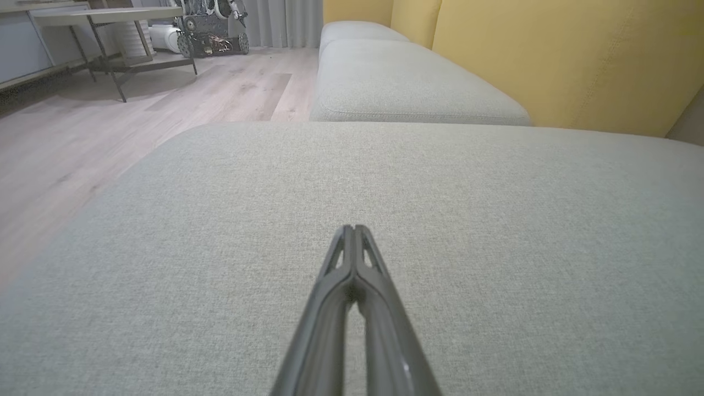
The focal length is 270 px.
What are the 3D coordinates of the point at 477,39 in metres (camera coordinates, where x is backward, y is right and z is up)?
(-0.998, 0.474, 0.648)

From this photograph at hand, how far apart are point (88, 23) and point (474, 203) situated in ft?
6.84

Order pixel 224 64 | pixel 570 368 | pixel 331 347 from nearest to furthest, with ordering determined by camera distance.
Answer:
pixel 331 347 → pixel 570 368 → pixel 224 64

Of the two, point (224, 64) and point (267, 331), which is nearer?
point (267, 331)

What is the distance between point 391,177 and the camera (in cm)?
30.4

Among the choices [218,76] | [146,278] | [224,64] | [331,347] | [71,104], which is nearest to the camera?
[331,347]

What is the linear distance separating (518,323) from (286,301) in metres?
0.17

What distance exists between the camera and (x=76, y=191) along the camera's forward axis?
2.896 ft

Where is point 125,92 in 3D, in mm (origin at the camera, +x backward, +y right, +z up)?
(-1718, -1508, 784)

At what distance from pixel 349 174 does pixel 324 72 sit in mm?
736

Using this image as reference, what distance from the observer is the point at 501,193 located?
287 mm

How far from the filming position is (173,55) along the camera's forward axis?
105.98 inches

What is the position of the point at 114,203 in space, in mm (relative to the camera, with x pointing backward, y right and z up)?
(-280, -255, 7)

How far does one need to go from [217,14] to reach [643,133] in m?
3.45

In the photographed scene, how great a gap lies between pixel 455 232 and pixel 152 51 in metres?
3.53

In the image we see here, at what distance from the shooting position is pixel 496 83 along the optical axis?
871 millimetres

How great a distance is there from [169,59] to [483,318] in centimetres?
342.1

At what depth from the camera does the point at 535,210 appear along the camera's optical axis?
0.880 ft

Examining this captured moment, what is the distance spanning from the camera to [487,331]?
182 millimetres

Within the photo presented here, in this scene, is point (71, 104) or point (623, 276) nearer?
point (623, 276)

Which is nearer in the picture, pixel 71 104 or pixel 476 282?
pixel 476 282

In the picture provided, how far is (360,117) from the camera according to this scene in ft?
2.01

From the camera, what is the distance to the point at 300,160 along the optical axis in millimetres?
335
